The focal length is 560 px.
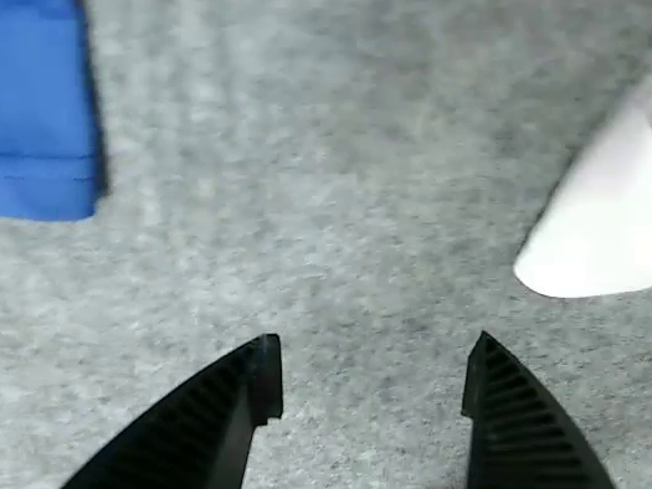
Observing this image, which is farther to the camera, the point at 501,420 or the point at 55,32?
the point at 55,32

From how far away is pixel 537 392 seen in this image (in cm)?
10.9

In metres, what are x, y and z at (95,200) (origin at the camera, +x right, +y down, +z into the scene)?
(-0.066, -0.013, 0.161)

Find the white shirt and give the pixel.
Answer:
(620, 221)

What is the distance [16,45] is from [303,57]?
0.071 m

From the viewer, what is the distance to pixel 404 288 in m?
0.187

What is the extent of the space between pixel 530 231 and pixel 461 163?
3.5cm

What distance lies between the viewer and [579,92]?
0.159 meters

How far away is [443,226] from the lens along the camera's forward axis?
0.178 metres

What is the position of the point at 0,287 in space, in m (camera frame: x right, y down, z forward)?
(-0.100, 0.013, 0.170)

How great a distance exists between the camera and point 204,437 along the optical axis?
9.6 cm

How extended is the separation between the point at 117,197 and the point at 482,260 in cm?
11.5

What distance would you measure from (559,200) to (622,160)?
0.064 ft

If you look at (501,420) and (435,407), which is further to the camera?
(435,407)

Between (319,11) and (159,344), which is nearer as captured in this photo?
(319,11)

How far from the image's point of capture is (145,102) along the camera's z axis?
154 mm

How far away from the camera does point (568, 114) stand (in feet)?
0.530

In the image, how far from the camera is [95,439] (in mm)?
207
